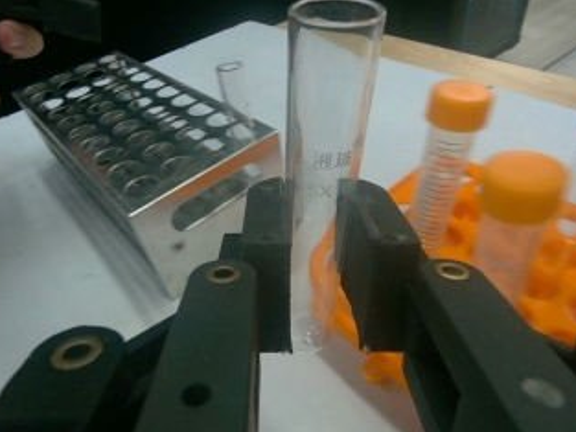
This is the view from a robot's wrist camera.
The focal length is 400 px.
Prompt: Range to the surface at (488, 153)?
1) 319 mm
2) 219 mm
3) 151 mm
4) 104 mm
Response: 1) 319 mm

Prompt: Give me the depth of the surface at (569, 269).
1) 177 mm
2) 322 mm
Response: 1) 177 mm

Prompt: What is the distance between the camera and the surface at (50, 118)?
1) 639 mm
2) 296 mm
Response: 2) 296 mm

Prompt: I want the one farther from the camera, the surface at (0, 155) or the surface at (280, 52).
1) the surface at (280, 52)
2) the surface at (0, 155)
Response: 1) the surface at (280, 52)

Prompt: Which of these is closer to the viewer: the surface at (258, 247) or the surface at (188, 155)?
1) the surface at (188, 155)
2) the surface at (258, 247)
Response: 2) the surface at (258, 247)

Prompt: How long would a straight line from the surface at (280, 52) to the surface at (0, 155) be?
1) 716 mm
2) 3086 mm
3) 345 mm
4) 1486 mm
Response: 3) 345 mm

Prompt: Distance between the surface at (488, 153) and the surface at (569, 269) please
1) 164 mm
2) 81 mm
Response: 1) 164 mm

